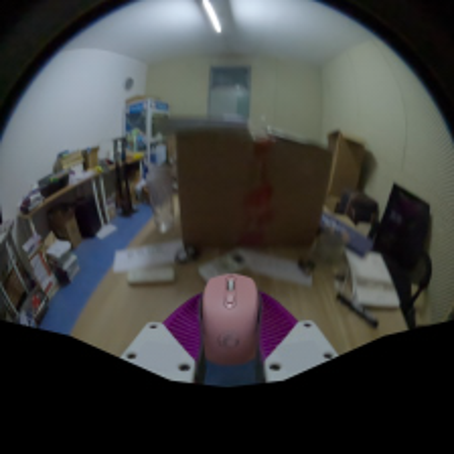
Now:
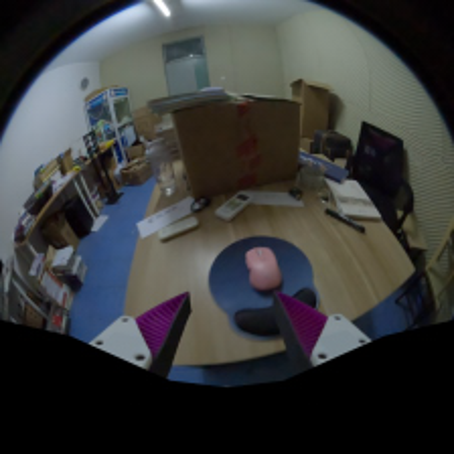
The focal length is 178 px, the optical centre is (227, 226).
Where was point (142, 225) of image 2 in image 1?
[120, 257]
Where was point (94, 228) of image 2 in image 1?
[99, 234]
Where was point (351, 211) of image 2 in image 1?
[368, 299]
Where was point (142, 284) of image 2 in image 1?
[93, 322]
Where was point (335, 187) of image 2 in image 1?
[355, 263]
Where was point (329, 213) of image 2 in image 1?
[340, 299]
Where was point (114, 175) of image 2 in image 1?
[135, 189]
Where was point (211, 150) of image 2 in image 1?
[213, 193]
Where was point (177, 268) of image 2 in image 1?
[131, 322]
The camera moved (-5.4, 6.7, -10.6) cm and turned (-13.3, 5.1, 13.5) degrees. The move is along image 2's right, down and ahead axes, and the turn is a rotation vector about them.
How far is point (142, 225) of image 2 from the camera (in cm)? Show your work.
In image 1: (120, 257)
Lens distortion: too large to triangulate
Depth by eye ≈ 53.7 cm
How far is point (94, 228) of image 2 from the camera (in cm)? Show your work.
In image 1: (99, 234)
Lens distortion: too large to triangulate
Depth by eye ≈ 183.0 cm
